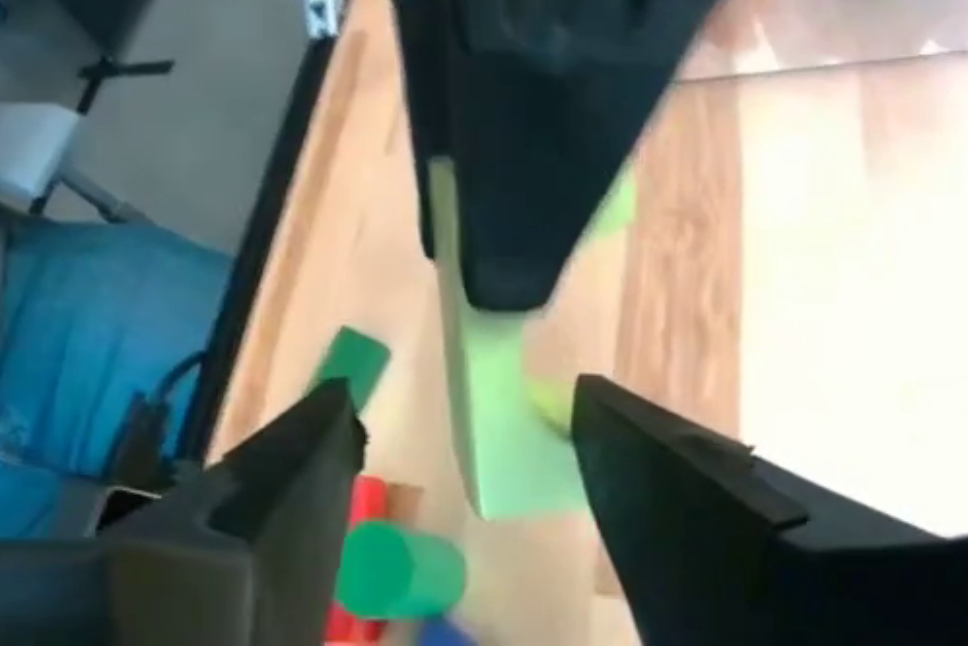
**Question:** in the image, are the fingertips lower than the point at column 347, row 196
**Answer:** yes

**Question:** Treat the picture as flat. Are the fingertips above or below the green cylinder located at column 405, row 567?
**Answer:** above

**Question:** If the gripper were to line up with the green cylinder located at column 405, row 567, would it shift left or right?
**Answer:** left

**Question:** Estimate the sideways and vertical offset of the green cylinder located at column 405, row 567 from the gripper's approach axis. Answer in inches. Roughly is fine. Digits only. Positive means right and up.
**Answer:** -1, -4

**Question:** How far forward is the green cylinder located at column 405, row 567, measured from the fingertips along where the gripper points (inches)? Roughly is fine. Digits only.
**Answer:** 2

